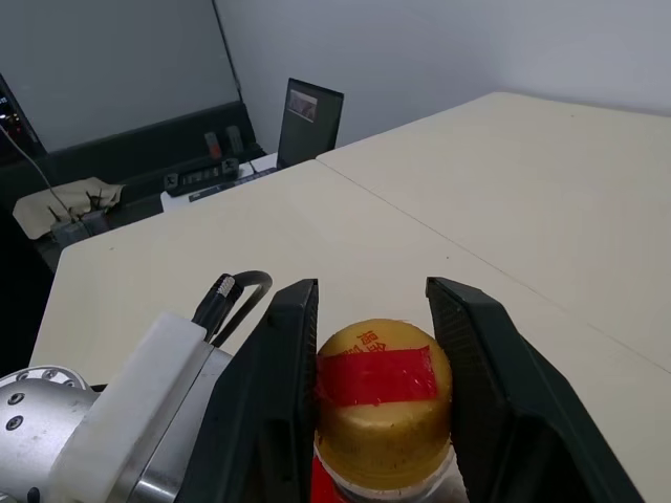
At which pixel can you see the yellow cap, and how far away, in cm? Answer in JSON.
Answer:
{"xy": [383, 402], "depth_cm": 7.4}

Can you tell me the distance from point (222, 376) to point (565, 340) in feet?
0.904

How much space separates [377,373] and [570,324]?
26.2 centimetres

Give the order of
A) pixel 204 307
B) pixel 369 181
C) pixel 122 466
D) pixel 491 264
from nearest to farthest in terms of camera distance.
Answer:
pixel 122 466, pixel 204 307, pixel 491 264, pixel 369 181

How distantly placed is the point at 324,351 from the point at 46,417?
0.111 meters

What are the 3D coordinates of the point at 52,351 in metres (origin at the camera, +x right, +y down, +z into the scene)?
(-0.258, 0.089, 0.378)

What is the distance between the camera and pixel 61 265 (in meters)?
0.519

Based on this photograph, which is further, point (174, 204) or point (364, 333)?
point (174, 204)

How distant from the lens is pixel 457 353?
78 mm

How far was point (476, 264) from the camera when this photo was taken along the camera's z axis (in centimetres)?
36.0

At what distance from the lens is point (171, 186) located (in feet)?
3.327

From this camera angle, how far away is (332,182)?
564 millimetres

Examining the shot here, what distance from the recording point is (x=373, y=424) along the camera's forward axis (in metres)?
0.072

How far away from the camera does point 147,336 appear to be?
0.129 metres

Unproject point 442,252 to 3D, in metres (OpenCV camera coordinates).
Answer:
(0.104, -0.003, 0.384)

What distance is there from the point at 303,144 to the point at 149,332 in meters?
0.863

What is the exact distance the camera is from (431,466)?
7.7 cm

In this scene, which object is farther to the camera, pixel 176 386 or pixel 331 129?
pixel 331 129
